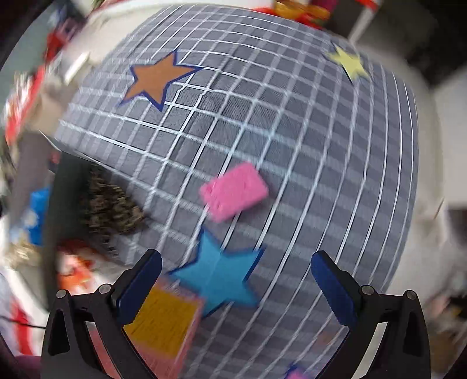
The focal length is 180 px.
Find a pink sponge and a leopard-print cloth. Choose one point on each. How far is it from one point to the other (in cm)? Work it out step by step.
Pink sponge: pixel (233, 191), depth ≈ 20.1 cm
Leopard-print cloth: pixel (109, 207), depth ≈ 19.2 cm
Difference across the image ≈ 16.2 cm
Depth difference = 20.1 - 19.2 = 0.9 cm
Distance = √(difference across the image² + depth difference²) = √(16.2² + 0.9²) = 16.2 cm
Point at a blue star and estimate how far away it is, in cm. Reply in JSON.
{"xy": [217, 277], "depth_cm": 21.6}
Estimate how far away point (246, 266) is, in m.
0.217
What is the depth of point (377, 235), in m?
0.210
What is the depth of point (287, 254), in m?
0.216
